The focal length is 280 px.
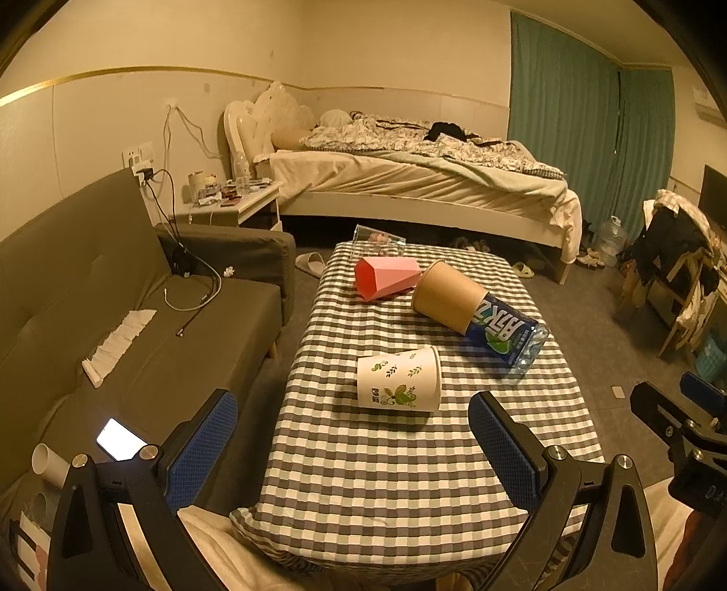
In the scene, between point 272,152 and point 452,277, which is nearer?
point 452,277

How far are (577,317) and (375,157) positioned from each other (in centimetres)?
145.0

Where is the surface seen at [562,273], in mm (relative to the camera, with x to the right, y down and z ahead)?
(1307, -165, 1527)

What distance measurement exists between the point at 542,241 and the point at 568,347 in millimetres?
663

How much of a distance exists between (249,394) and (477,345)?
30.34 inches

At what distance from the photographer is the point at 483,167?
131.9 centimetres

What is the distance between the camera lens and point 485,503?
0.648ft

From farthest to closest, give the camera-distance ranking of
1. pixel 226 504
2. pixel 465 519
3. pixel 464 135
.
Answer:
pixel 464 135
pixel 226 504
pixel 465 519

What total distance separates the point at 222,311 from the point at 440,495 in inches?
28.51

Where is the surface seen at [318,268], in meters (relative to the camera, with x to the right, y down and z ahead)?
(-0.236, -0.141, 1.475)

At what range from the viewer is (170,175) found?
3.179ft

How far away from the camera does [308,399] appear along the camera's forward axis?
298 mm

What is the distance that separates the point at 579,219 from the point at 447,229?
2.846 ft

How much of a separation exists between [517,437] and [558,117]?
3.567 m

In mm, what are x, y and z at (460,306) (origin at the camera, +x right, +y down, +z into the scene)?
(129, 14, 361)

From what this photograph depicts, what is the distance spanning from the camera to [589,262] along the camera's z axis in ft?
5.883

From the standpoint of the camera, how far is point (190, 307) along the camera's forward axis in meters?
0.737

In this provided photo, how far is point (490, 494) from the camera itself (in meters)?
0.204

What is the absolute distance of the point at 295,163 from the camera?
4.661 ft

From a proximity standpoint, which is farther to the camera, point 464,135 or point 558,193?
point 464,135

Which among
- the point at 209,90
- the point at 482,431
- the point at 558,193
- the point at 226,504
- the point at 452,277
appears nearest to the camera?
the point at 482,431

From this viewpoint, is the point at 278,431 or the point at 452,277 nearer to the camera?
the point at 278,431

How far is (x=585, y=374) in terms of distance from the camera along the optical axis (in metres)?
0.946
